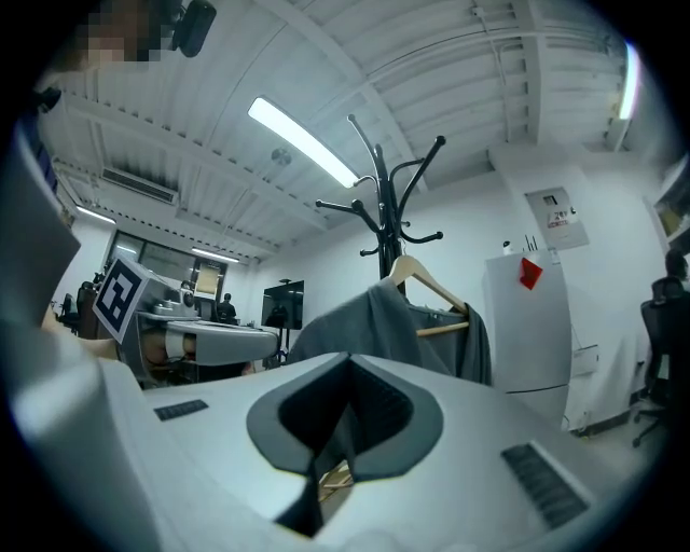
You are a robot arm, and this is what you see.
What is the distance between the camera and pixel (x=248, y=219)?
265.6 centimeters.
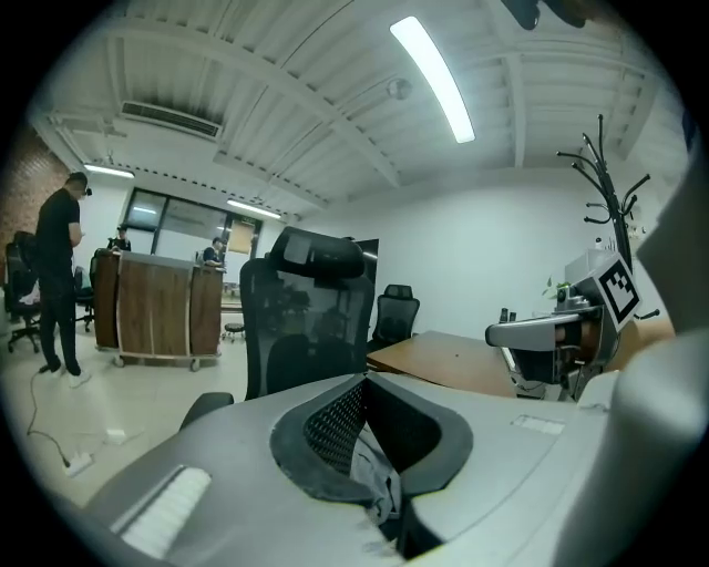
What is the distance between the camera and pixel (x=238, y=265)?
359.4 centimeters.
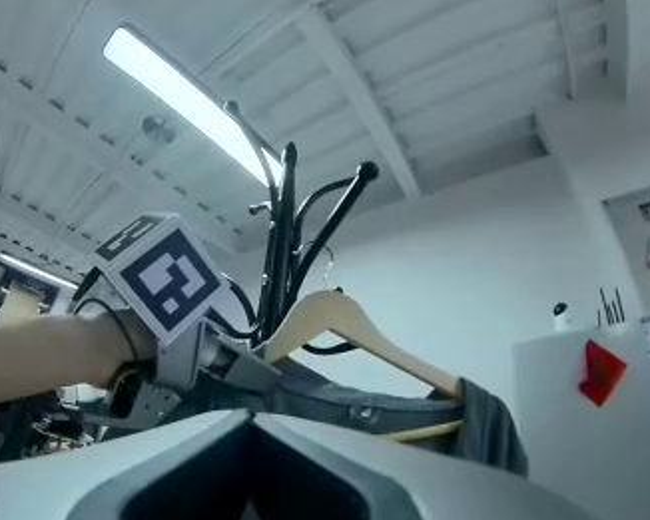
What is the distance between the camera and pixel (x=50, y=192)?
212.6 centimeters.
